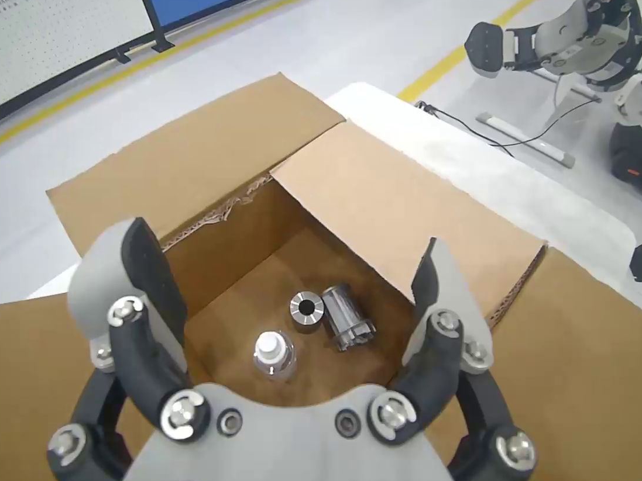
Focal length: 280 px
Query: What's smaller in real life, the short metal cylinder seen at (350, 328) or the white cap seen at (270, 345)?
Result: white cap
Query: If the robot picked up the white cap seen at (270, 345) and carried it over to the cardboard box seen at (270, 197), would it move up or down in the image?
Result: up
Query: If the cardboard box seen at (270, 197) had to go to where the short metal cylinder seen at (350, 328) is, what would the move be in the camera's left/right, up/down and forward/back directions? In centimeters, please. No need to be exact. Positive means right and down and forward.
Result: [9, 15, -2]
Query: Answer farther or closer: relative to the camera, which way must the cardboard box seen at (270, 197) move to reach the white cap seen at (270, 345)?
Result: closer
